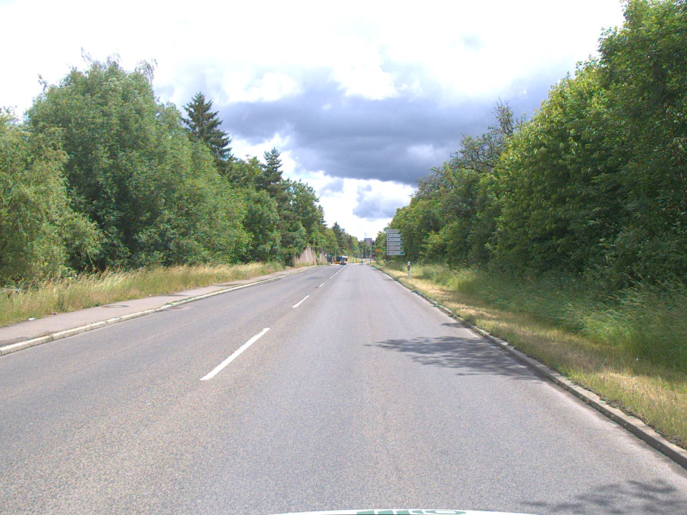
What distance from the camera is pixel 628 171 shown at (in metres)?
16.5

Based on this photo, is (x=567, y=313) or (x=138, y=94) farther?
(x=138, y=94)

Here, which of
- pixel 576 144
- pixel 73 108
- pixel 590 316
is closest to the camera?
pixel 590 316

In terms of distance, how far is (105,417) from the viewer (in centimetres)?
674

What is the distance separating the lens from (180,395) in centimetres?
780

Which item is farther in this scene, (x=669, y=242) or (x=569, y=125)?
(x=569, y=125)

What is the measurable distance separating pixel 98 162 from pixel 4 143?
14.1 metres

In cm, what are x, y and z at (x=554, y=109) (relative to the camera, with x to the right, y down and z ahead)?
(646, -432, 2094)

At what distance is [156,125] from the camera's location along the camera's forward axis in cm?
4215

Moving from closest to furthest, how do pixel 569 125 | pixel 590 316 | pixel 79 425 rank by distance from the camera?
1. pixel 79 425
2. pixel 590 316
3. pixel 569 125

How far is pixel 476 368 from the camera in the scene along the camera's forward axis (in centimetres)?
954

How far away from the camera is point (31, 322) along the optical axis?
17.4 metres

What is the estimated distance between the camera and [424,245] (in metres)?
65.0

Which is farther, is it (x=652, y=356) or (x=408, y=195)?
(x=408, y=195)

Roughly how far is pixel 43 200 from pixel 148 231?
589 inches

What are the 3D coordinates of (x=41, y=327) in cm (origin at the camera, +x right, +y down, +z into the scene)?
(-692, 153, 1624)

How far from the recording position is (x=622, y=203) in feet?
60.8

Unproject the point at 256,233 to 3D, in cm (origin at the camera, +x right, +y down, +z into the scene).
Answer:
(-791, -210, 6377)

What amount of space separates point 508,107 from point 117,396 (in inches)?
1562

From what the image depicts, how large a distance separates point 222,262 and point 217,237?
1536mm

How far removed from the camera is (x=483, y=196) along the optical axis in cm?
3769

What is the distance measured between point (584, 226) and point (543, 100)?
16.7 ft

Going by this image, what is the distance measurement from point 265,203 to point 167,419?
59.3m
